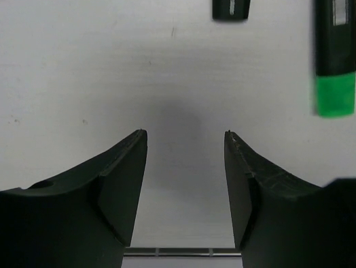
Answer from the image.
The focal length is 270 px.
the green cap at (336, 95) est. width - 2.6 cm
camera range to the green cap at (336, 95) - 18.8 cm
